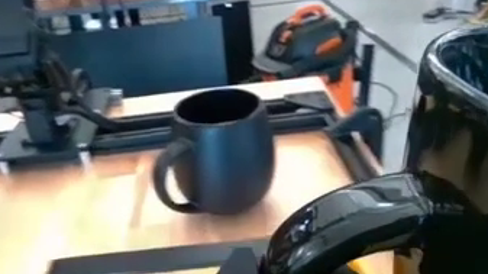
camera-to-handle at pixel (180, 145) distance	17.1 in
grip width for the black mug at pixel (217, 154)	4.2 in
the black mug at pixel (217, 154) depth value	17.0 in
